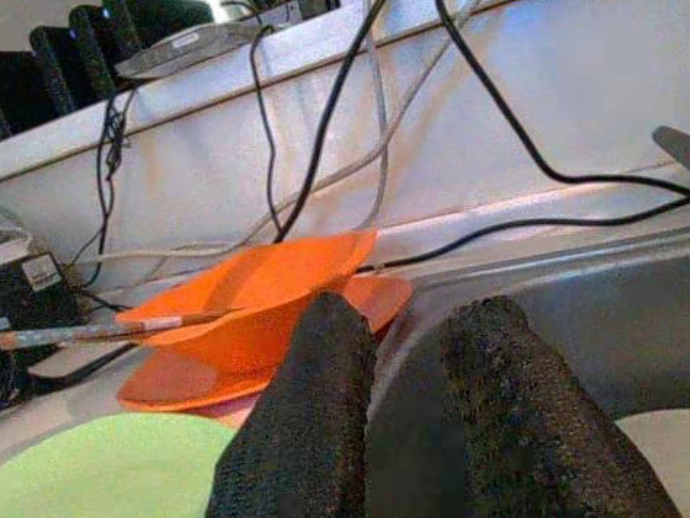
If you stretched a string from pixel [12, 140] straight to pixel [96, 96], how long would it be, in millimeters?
about 103 millimeters
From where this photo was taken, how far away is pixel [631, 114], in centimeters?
about 46.6 centimeters
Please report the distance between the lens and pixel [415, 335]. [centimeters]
about 40.6 centimeters
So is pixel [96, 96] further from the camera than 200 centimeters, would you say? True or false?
false
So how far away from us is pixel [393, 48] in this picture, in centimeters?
about 49.7 centimeters
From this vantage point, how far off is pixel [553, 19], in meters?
about 0.460 meters
